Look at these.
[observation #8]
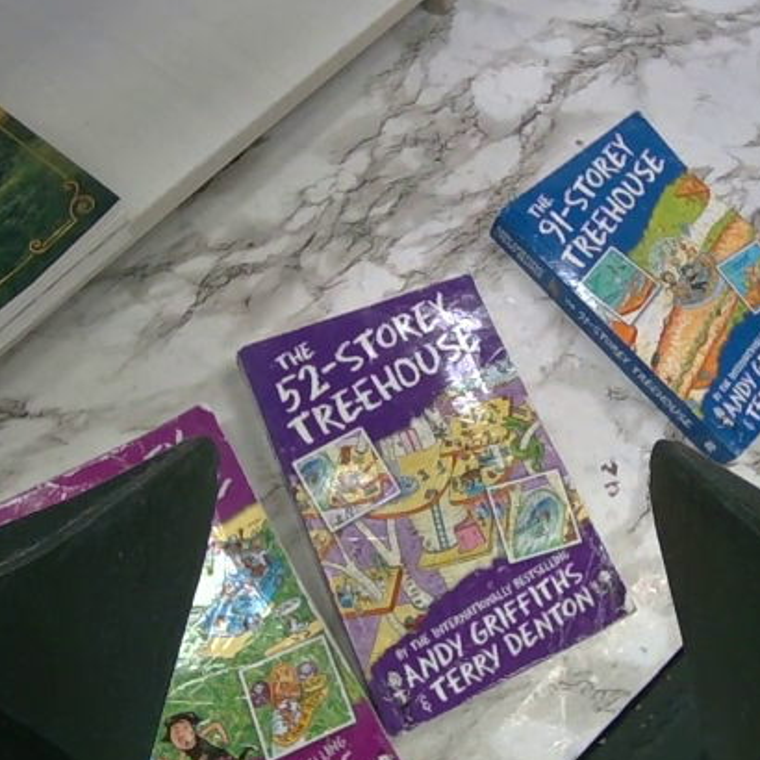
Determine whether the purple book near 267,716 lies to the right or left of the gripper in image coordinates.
Left
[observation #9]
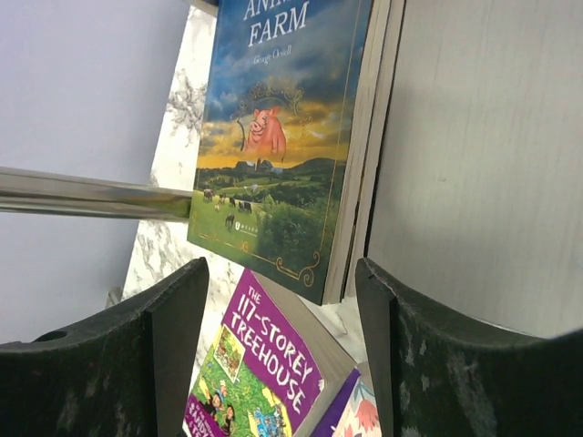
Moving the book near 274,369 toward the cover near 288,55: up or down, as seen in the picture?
Up
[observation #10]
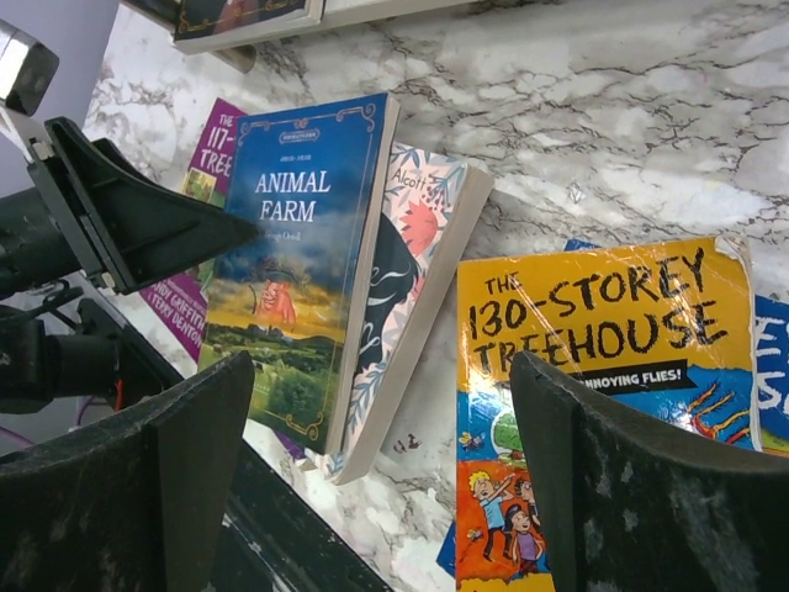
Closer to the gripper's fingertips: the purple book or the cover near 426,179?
The cover
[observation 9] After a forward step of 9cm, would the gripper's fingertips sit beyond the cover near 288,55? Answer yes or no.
No
